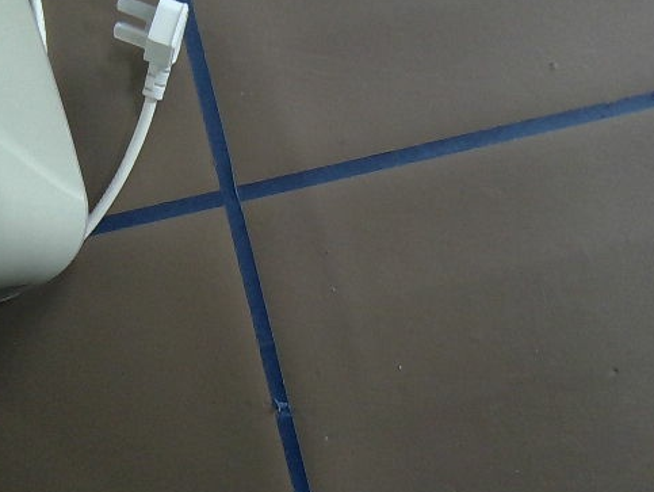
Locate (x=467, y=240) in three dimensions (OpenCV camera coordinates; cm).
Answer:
(8.4, -0.3, 37.9)

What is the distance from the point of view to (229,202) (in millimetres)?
371

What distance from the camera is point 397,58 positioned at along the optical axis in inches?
14.75

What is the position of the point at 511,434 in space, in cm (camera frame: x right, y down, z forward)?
(11.2, 11.5, 38.3)

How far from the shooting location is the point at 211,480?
37.3cm

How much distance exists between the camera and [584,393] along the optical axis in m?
0.385

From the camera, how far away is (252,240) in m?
0.372

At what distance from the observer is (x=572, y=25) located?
1.248 ft

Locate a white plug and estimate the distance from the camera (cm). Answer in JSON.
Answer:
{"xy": [152, 38], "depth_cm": 33.2}

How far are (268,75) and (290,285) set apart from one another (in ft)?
0.404

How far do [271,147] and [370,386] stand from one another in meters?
0.155

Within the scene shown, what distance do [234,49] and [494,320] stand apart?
22.2 cm

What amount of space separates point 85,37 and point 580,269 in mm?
320

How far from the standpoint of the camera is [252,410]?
14.71 inches

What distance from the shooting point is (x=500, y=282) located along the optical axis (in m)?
0.381
